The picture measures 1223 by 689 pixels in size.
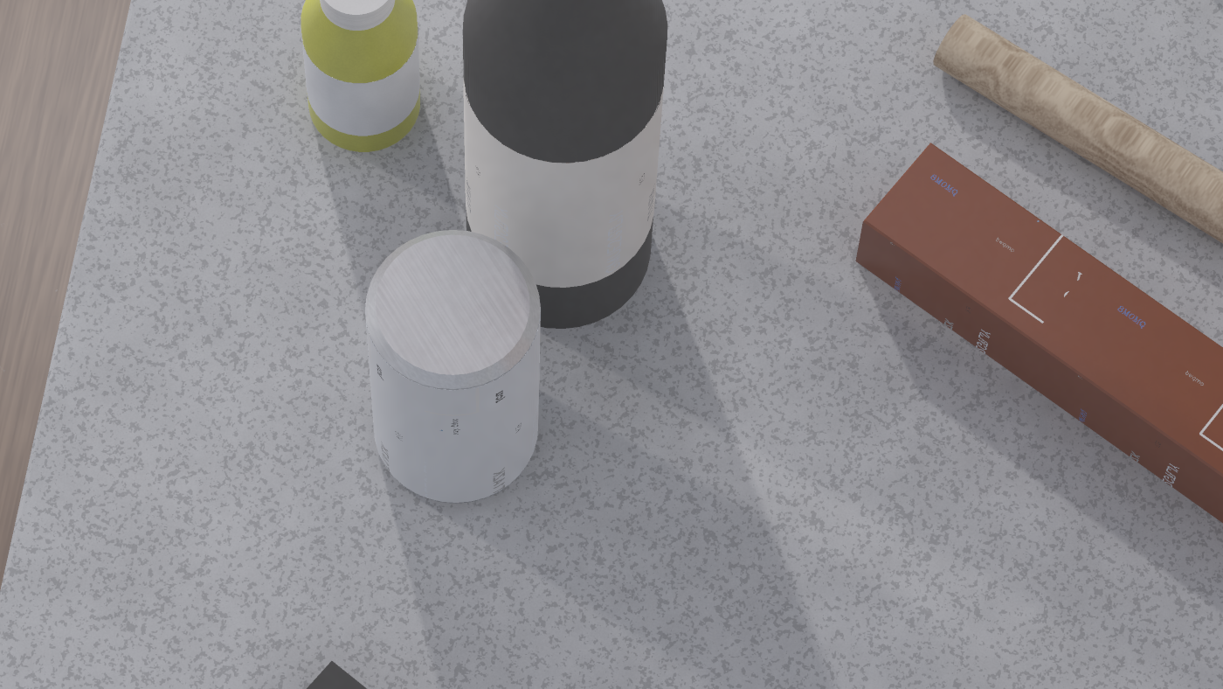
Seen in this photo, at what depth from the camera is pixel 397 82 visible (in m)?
1.648

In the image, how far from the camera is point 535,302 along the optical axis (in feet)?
5.030

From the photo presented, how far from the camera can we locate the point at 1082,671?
160.6 cm

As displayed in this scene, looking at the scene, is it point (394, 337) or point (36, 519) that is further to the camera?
point (36, 519)

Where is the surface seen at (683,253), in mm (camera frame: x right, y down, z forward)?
(30, -38, 1676)

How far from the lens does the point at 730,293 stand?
1.669 m

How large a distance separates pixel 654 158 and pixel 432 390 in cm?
13.4

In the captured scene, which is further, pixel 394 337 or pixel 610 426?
pixel 610 426

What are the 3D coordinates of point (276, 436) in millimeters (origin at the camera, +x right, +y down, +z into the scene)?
(-135, 37, 1638)

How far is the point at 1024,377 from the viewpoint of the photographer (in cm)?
165.2

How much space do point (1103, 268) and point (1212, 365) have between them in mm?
59

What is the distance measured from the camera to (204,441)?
1.637 metres

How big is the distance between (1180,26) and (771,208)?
0.196 meters

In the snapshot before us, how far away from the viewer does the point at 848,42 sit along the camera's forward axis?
1719 millimetres

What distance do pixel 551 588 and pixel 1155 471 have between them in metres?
0.248

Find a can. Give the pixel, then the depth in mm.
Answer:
(454, 365), 1520 mm

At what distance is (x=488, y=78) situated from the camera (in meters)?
1.494
